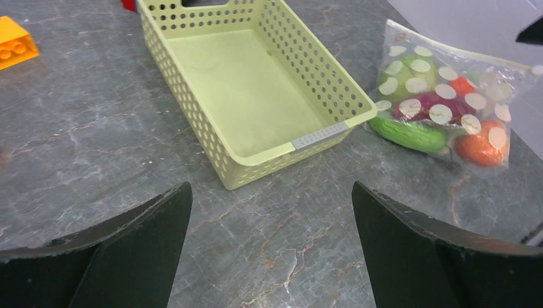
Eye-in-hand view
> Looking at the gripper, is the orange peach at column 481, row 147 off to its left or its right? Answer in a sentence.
To bring the tool in line with the orange peach at column 481, row 147, nudge it right.
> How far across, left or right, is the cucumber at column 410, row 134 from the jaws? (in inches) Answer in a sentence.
The off-center distance of the cucumber at column 410, row 134 from the gripper centerline is 8.1 inches to the right.
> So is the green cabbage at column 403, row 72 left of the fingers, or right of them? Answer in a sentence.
The side of the gripper that the green cabbage at column 403, row 72 is on is the right.
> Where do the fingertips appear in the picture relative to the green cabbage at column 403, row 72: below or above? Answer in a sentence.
In the picture, the fingertips are below the green cabbage at column 403, row 72.
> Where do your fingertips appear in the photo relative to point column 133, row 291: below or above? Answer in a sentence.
In the photo, the fingertips are above point column 133, row 291.
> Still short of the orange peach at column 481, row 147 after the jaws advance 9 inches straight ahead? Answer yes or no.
No.
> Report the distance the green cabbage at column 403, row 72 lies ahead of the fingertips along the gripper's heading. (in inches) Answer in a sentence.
Ignoring sideways offset, the green cabbage at column 403, row 72 is ahead of the fingertips along the gripper's pointing direction by 11.5 inches.
